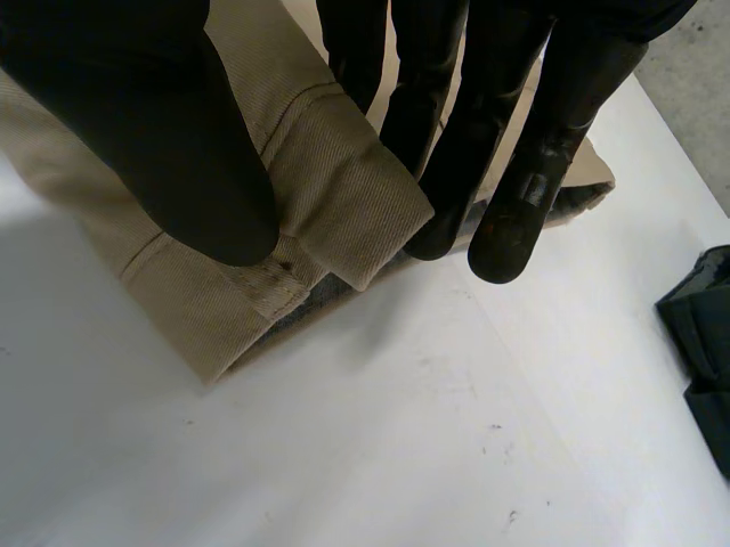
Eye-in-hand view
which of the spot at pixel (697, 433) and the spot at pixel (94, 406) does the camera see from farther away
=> The spot at pixel (697, 433)
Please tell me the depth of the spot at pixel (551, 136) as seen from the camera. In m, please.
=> 0.114 meters
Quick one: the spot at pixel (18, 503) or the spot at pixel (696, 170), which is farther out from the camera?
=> The spot at pixel (696, 170)
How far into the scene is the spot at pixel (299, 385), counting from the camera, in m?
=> 0.150 meters
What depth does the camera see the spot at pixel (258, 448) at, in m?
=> 0.134 meters
